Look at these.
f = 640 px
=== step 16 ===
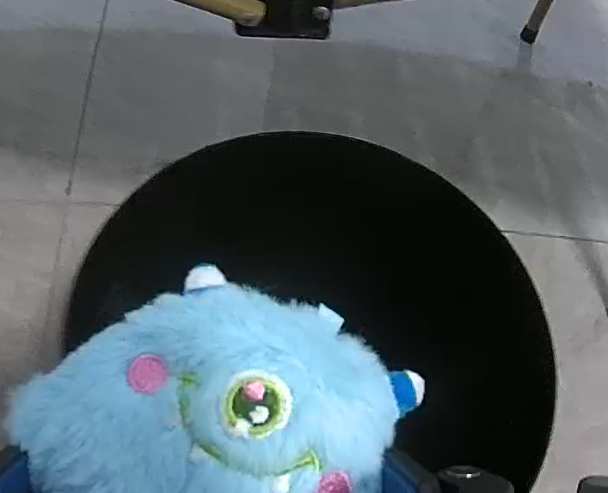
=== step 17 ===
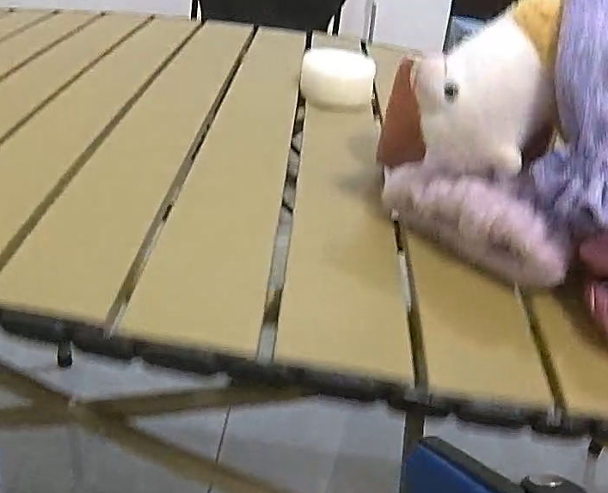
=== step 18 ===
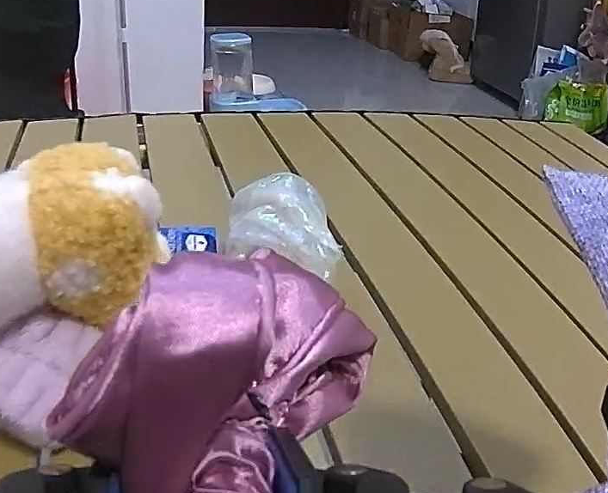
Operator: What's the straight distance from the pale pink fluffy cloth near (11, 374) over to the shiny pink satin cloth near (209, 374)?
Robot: 14.3 cm
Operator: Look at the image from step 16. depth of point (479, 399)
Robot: 32.8 cm
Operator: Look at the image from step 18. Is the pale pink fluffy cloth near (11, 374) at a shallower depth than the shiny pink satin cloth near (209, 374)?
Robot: No
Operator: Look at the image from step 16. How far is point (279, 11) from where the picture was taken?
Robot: 30.8 cm
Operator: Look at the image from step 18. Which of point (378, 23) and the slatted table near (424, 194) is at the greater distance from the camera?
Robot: Point (378, 23)
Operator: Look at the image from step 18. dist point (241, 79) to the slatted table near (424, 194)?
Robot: 152.4 cm
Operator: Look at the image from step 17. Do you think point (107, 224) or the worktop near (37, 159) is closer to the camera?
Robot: Point (107, 224)
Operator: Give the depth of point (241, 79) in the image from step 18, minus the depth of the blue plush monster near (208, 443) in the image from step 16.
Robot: 182.2 cm
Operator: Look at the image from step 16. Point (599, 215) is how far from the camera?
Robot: 72.1 cm
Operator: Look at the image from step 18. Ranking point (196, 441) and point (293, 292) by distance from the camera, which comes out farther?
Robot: Point (293, 292)
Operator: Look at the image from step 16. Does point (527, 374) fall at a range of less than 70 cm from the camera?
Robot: Yes
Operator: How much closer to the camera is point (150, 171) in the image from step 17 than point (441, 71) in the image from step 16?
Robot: 43.1 cm
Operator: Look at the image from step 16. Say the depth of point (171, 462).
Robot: 12.0 cm
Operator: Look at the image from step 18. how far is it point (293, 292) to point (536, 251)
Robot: 33.4 cm
